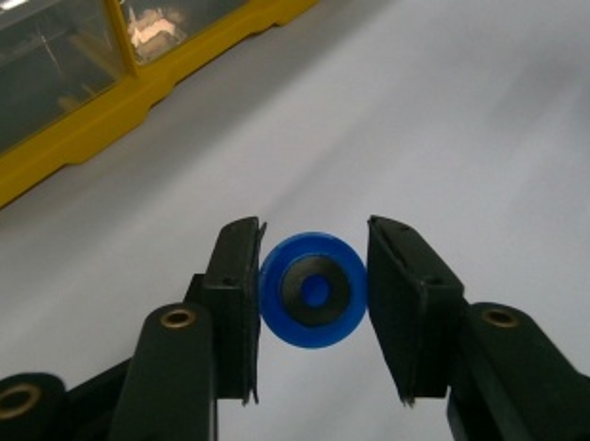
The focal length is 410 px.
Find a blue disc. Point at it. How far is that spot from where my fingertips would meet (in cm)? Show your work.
Where the fingertips would meet: pixel (309, 251), depth ≈ 11.2 cm
Blue disc: pixel (313, 282), depth ≈ 9.4 cm
Forward = object depth − fingertip depth = 9.4 − 11.2 = -1.8 cm
Right of the fingertips ≈ -0.1 cm
Down from the fingertips ≈ 0.6 cm
Distance = √(forward² + right² + down²) = √((-1.8)² + (-0.1)² + 0.6²) = 1.9 cm
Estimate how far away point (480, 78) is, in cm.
30.8
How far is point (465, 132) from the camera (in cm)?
27.9
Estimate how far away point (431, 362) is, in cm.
7.5
